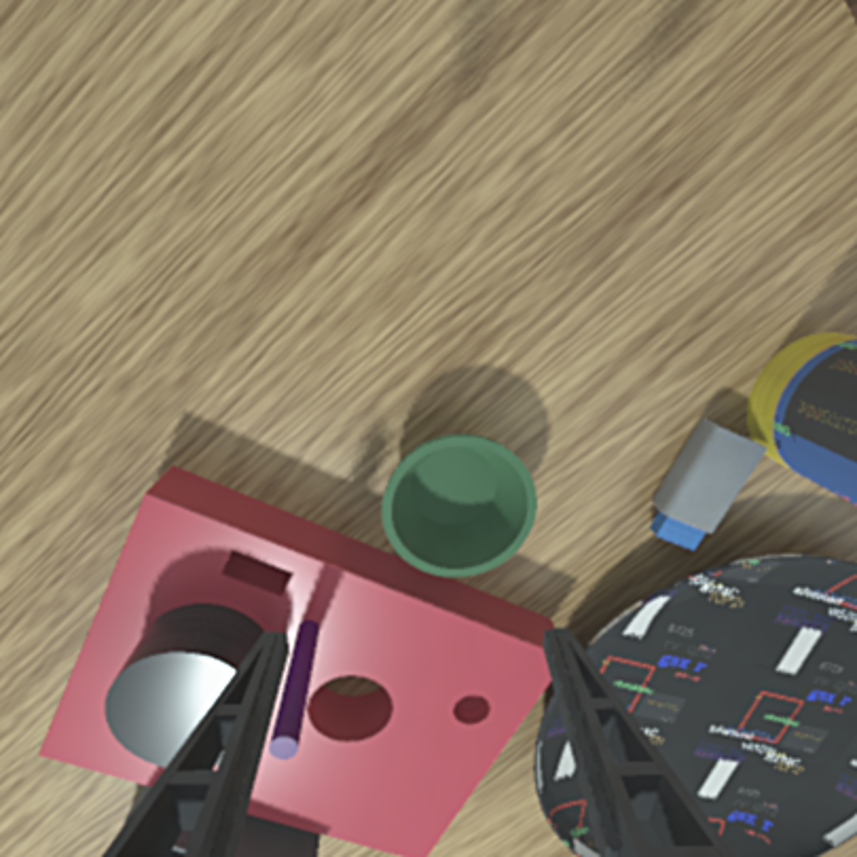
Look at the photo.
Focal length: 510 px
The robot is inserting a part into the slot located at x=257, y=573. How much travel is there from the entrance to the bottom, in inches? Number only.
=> 0.6
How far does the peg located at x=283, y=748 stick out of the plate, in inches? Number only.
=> 1.9
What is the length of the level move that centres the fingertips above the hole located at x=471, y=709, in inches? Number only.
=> 4.7
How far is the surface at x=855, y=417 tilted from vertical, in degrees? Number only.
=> 0
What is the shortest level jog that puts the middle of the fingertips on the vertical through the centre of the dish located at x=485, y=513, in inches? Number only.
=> 1.2
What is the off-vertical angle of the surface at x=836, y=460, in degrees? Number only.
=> 0
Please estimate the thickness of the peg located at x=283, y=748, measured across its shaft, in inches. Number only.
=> 0.3
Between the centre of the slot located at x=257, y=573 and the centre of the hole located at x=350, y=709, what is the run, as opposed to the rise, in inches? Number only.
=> 2.9
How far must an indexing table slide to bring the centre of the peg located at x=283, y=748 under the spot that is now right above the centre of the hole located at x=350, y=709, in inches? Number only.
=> 1.7
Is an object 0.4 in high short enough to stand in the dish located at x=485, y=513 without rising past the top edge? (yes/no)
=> yes
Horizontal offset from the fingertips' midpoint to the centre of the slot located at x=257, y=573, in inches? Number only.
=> 2.8
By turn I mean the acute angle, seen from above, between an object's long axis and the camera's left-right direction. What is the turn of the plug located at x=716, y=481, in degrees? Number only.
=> 66
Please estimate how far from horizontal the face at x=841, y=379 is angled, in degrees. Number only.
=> 90
